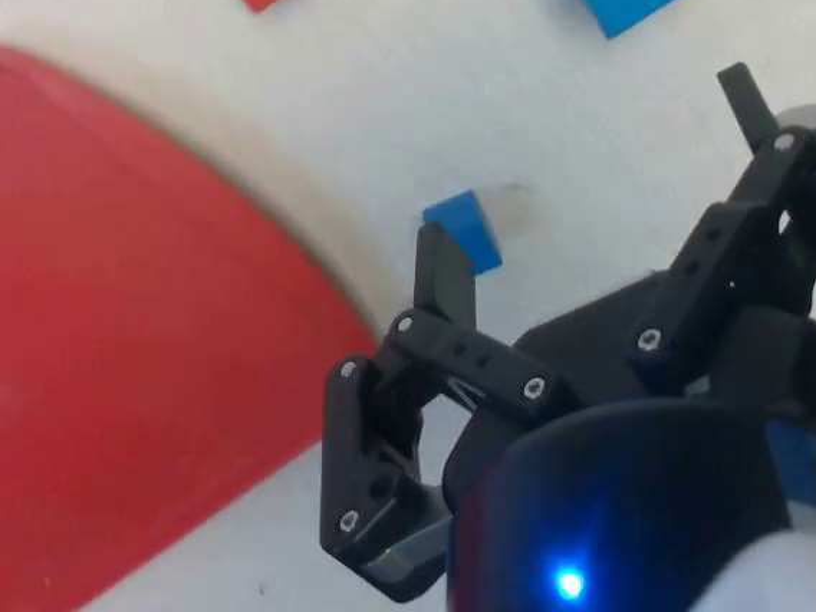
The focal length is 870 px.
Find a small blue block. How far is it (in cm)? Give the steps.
Location: (461, 216)
Opposite edges: (446, 200), (480, 274)
Span in pixels = √((480 - 446)² + (274 - 200)²) = 81 px
True span ≈ 4.0 cm
Distance = focal length × true span / span in pixels = 870 × 4.0 / 81 = 43.0 cm
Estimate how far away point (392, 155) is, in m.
0.420
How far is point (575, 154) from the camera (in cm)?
42.7
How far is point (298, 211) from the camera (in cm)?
43.3
